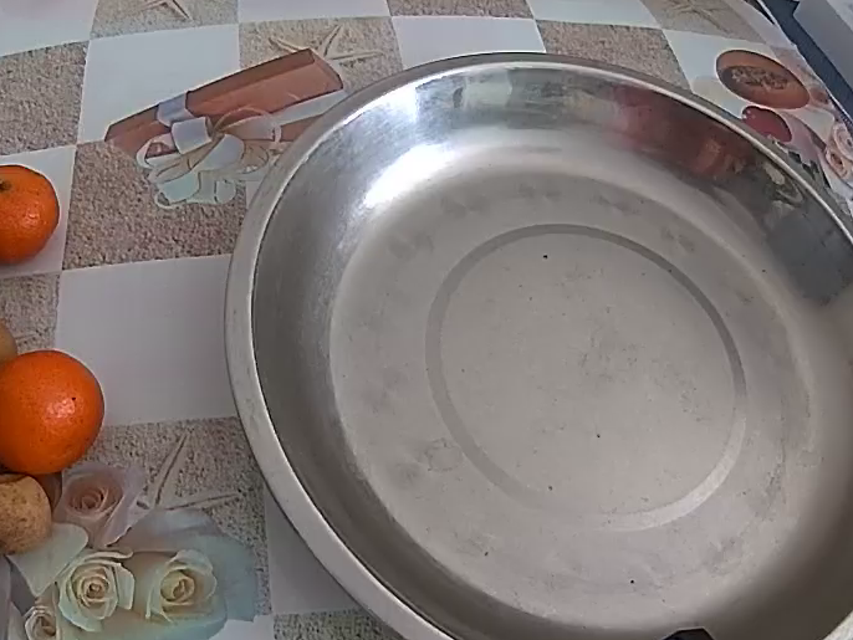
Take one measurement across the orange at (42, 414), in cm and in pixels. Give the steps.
Physical size: about 3.4 cm
Opposite edges: (42, 351), (42, 475)
Size in the image = 475 - 351 = 124 px
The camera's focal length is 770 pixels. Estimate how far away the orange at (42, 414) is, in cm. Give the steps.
Depth = focal length * physical size / size in the image = 770 * 3.4 / 124 = 21.1 cm
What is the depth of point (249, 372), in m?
0.197
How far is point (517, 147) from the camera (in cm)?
26.8
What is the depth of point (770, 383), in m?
0.235
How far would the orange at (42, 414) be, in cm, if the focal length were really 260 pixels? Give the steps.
Depth = focal length * physical size / size in the image = 260 * 3.4 / 124 = 7.1 cm
